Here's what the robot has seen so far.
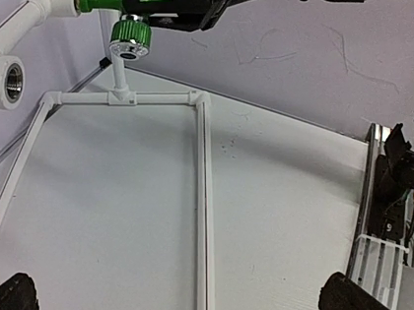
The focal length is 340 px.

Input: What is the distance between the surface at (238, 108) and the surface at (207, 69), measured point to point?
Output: 5.1 in
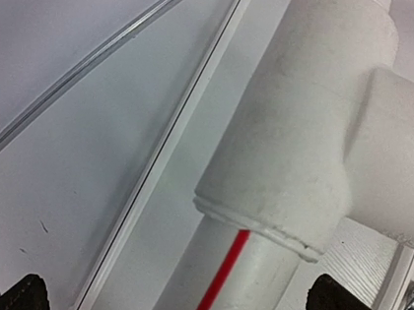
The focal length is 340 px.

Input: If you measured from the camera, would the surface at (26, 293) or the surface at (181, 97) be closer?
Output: the surface at (26, 293)
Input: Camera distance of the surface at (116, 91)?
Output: 21.4 in
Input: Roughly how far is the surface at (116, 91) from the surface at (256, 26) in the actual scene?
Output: 10.2 in
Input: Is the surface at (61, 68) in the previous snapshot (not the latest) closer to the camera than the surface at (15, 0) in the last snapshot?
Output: no
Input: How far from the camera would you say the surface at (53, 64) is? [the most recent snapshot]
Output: 21.7 in
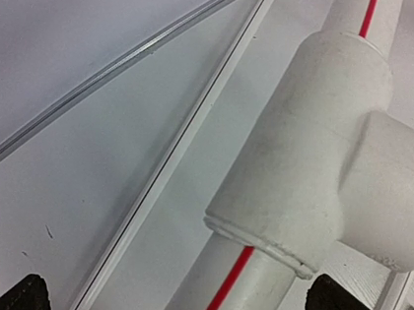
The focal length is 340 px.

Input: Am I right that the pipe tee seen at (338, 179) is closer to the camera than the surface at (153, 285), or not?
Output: yes
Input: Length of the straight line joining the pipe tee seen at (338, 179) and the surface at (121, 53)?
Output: 23.8 in
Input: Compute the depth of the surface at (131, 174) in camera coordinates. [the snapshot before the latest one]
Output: 19.6 in
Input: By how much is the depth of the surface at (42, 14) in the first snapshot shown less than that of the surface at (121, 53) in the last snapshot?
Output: 13.2 in
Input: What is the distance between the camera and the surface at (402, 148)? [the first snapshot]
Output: 19.1 in
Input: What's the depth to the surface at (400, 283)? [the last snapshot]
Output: 15.3 in
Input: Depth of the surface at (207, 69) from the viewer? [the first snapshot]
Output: 31.5 in
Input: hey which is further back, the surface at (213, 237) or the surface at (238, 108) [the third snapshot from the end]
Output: the surface at (238, 108)
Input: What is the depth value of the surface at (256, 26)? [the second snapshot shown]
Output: 20.7 in
